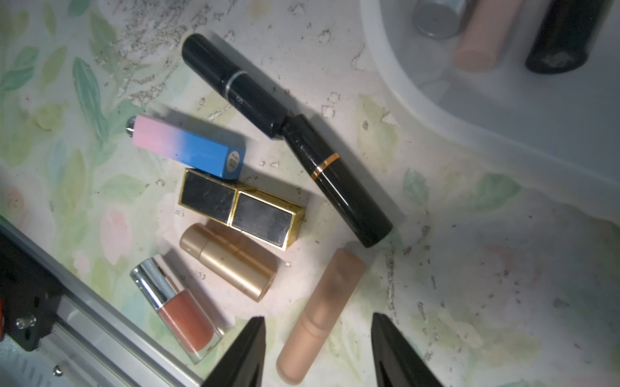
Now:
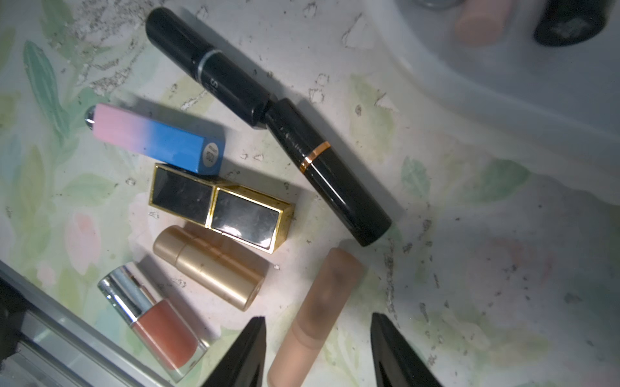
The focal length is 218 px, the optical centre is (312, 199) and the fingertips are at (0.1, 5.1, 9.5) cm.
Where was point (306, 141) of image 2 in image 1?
[318, 152]
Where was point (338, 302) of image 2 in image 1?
[342, 299]
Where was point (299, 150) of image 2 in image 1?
[311, 160]
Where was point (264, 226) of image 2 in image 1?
[279, 226]
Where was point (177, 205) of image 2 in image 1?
[202, 205]
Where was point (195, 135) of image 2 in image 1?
[220, 144]
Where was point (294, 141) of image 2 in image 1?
[307, 152]
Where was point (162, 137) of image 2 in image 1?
[192, 145]
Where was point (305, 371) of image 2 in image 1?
[311, 359]
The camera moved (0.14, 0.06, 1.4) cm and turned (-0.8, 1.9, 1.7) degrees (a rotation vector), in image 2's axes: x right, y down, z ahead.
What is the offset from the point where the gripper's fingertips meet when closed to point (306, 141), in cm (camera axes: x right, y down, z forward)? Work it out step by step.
Same point in image 1: (318, 152)
Lens distortion: small
Corrected for the turn = (318, 152) rotated by (0.8, -1.9, -1.7) degrees = (309, 149)
Disparity in y = 149 − 141 = 8 px, too small to triangulate
Depth by eye ≈ 10.6 cm
Right of the camera = (x − centre x) × depth ÷ focal length = (306 − 312) × 10.6 ÷ 218 = -0.3 cm
Down from the camera = (y − centre y) × depth ÷ focal length = (141 − 199) × 10.6 ÷ 218 = -2.8 cm
From the fingertips = (right, down, depth) − fingertips = (-0.3, -2.8, 10.6) − (0.1, 5.1, 9.5) = (-0.4, -7.9, 1.1) cm
Is that point where the fingertips would close? no
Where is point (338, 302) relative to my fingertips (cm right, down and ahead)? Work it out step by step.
Same point in image 1: (342, 299)
Lens distortion: small
Corrected for the turn = (342, 299) rotated by (0.8, -1.9, -1.7) degrees = (337, 294)
Disparity in y = 294 − 302 = -8 px, too small to triangulate
Depth by eye ≈ 11.5 cm
Right of the camera ≈ 1.4 cm
Down from the camera ≈ 5.1 cm
From the fingertips = (right, down, depth) − fingertips = (1.4, 5.1, 11.5) − (0.1, 5.1, 9.5) = (1.3, 0.0, 2.0) cm
Is that point where the fingertips would close? no
